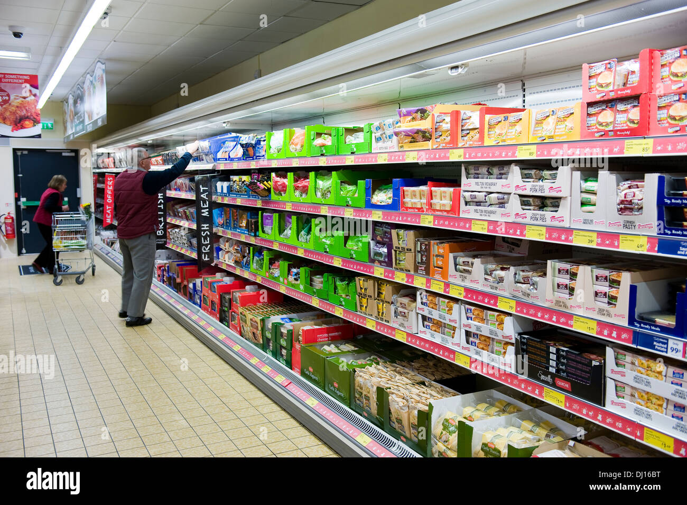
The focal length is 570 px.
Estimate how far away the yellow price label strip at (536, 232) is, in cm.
237.5
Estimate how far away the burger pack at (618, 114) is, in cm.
202.1
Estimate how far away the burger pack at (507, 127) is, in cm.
251.0
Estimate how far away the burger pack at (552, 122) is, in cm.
226.8
